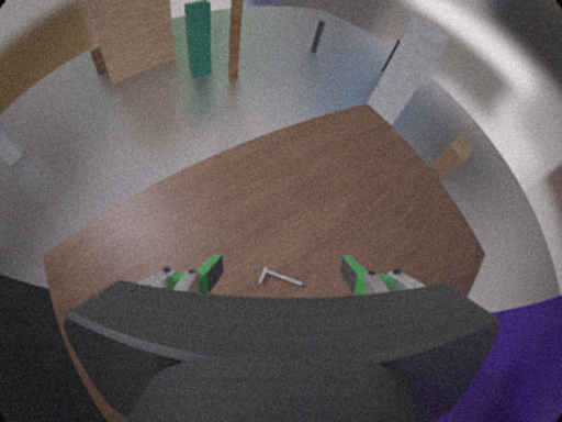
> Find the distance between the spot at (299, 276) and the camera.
29.0cm
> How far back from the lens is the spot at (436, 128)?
190.5cm
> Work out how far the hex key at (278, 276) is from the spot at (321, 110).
160.2cm
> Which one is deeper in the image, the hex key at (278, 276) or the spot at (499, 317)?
the spot at (499, 317)
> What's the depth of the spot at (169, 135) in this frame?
124.1cm
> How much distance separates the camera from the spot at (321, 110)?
157.1cm
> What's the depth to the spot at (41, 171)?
94.0cm
